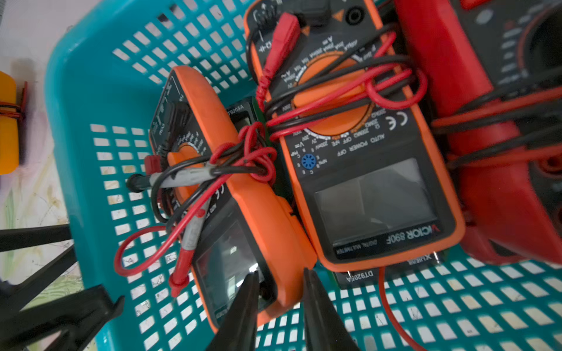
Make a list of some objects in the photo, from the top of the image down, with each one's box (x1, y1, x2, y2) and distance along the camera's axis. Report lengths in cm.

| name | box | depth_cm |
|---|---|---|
| teal plastic basket | [45, 0, 562, 351] | 15.2 |
| orange digital multimeter | [244, 0, 465, 272] | 10.8 |
| orange digital multimeter | [150, 66, 317, 332] | 10.7 |

